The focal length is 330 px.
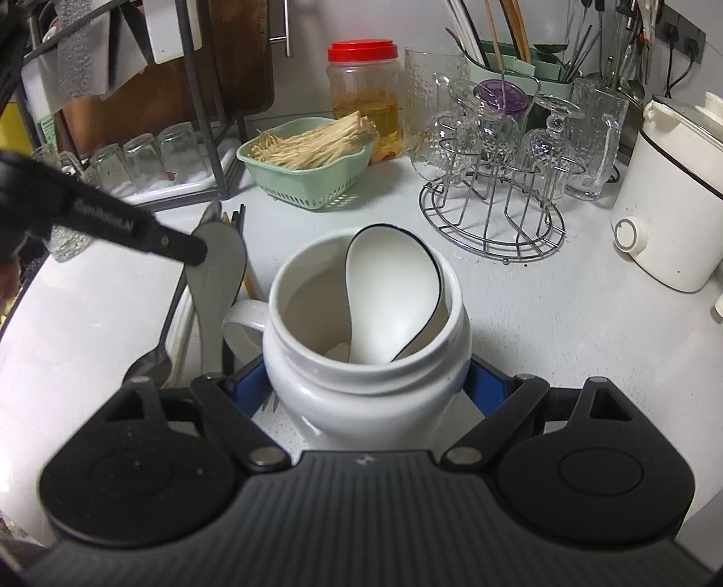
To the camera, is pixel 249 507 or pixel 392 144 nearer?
pixel 249 507

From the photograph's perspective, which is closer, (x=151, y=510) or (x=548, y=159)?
(x=151, y=510)

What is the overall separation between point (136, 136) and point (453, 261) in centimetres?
47.6

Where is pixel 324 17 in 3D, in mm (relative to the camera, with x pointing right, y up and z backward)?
(-60, 372, -369)

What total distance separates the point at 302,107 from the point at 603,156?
43.5 cm

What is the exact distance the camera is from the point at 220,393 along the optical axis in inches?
3.01

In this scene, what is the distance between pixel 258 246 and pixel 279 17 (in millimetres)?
313

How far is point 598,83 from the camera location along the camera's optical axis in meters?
0.37

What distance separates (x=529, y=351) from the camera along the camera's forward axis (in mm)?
232

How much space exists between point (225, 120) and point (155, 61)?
0.13 meters

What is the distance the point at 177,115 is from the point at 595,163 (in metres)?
0.55

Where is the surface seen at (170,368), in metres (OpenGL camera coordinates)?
(-0.145, -0.067, -0.212)

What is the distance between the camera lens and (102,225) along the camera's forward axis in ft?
0.36

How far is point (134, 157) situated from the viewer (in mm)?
373

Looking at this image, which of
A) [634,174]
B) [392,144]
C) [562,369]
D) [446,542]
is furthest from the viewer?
[392,144]

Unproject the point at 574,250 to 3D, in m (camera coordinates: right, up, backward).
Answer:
(0.224, 0.029, -0.311)

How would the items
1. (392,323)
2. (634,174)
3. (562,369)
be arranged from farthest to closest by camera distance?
(634,174), (562,369), (392,323)

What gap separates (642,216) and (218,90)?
0.53 metres

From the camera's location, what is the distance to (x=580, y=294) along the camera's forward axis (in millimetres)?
269

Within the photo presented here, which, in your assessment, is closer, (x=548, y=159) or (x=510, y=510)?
(x=510, y=510)

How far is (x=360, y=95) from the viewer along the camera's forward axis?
38.3cm

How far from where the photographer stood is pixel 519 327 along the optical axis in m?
0.25

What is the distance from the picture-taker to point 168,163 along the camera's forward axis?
0.39 metres
